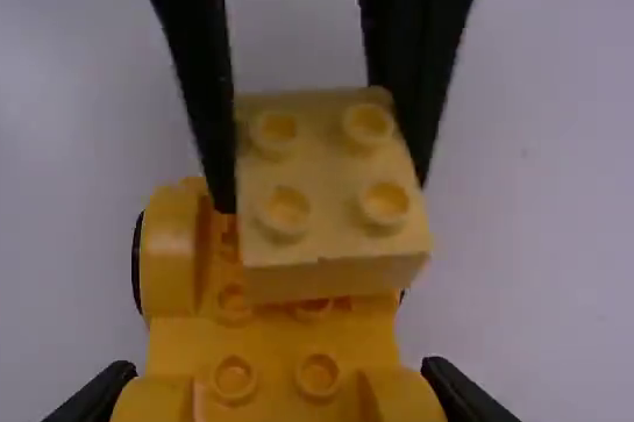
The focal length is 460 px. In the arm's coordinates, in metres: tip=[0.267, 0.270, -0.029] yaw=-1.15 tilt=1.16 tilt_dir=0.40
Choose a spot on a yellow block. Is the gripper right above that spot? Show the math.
Yellow block: at (330, 205)
Where the gripper would land: (285, 386)
Gap right in the image ≈ 0.006 m
Gap up in the image ≈ 0.018 m
Image right, in the arm's axes = (cos(yaw), sin(yaw)) = (cos(-1.15), sin(-1.15)) = (0.408, -0.913)
Image up, in the arm's axes = (-sin(yaw), cos(yaw)) = (0.913, 0.408)
Move = gap right × image right + gap up × image up = 0.006 × (0.408, -0.913) + 0.018 × (0.913, 0.408) = (0.019, 0.002) m
New position = tip + move = (0.267, 0.270) + (0.019, 0.002) = (0.286, 0.272) m
Distance to move = √(0.019² + 0.002²) = 0.019 m
Lined up (within 0.02 m)? 0.019 < 0.02, so yes
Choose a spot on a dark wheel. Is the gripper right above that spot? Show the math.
Dark wheel: at (136, 251)
Where the gripper would land: (285, 386)
Gap right in the image ≈ -0.031 m
Gap up in the image ≈ 0.021 m
Image right, in the arm's axes = (cos(yaw), sin(yaw)) = (cos(-1.15), sin(-1.15)) = (0.408, -0.913)
Image up, in the arm's axes = (-sin(yaw), cos(yaw)) = (0.913, 0.408)
Move = gap right × image right + gap up × image up = -0.031 × (0.408, -0.913) + 0.021 × (0.913, 0.408) = (0.007, 0.037) m
New position = tip + move = (0.267, 0.270) + (0.007, 0.037) = (0.274, 0.307) m
Distance to move = √(0.007² + 0.037²) = 0.038 m
Lined up (within 0.02 m)? 0.038 ≥ 0.02, so no
